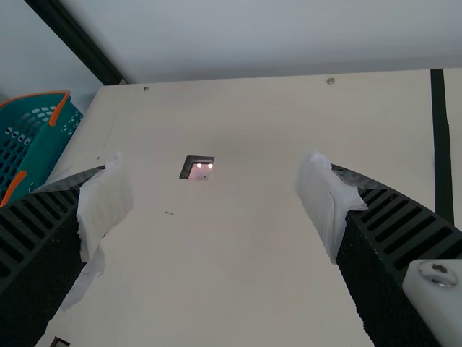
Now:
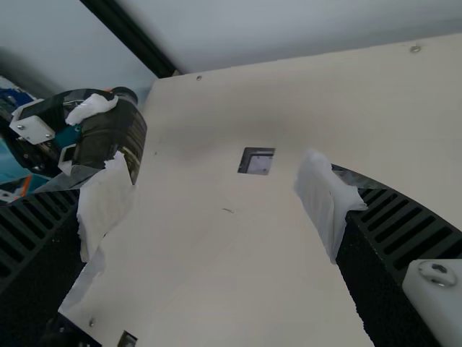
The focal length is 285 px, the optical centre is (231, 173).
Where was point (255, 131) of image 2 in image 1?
[198, 142]
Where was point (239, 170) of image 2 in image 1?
[180, 177]
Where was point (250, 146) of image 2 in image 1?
[192, 154]
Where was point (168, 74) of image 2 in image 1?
[115, 82]
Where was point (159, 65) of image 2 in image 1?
[105, 72]
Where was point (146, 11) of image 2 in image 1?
[96, 19]
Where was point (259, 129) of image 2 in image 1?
[201, 139]
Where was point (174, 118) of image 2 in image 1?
[119, 126]
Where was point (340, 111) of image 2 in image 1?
[271, 128]
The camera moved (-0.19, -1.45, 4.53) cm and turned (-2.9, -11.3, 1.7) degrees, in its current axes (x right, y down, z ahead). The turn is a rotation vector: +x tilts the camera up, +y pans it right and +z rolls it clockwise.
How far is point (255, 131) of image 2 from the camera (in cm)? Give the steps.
In image 1: (198, 142)
Lens distortion: small
Without the rotation = (198, 142) rotated by (2.9, 11.3, -1.7) degrees = (253, 128)
Parallax in y = 128 - 131 = -3 px, too small to triangulate
Depth by eye ≈ 52.7 cm
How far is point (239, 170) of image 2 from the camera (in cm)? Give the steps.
In image 1: (180, 177)
Lens distortion: small
Without the rotation = (180, 177) rotated by (2.9, 11.3, -1.7) degrees = (237, 163)
Parallax in y = 163 - 170 = -7 px, too small to triangulate
Depth by eye ≈ 50.9 cm
